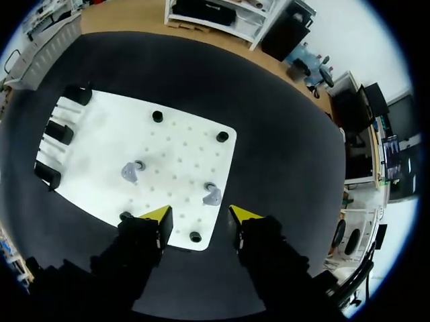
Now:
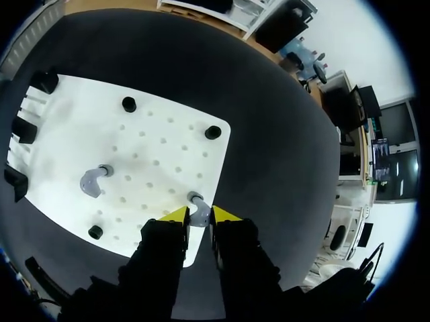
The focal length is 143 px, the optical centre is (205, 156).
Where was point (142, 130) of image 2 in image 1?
[168, 136]
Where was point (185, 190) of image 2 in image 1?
[202, 181]
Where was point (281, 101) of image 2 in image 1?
[281, 109]
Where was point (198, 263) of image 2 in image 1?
[212, 248]
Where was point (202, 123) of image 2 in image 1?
[214, 130]
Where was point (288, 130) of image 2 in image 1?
[288, 133]
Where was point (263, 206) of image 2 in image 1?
[268, 198]
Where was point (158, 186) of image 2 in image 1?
[180, 178]
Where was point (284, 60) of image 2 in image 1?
[291, 67]
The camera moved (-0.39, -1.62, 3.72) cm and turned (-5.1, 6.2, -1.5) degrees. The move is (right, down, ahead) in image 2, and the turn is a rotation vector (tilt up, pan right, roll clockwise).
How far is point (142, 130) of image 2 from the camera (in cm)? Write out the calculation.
Same point in image 1: (168, 136)
Lens distortion: too large to triangulate
Estimated depth ≈ 11.5 cm
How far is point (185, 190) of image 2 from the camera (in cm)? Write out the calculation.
Same point in image 1: (202, 181)
Lens distortion: small
With the camera's turn undone = (202, 181) rotated by (5.1, -6.2, 1.5) degrees = (186, 168)
Shift in y = 168 - 190 = -22 px
Pixels from centre = 168 - 156 = 12 px
Depth = (focal length · move down - pixels from centre · move ahead) / shift = (143 · (-1.62) - 12 · 3.72) / (-22) = (-231.66 - 44.64) / (-22) = -276.3 / (-22) = 12.6 cm
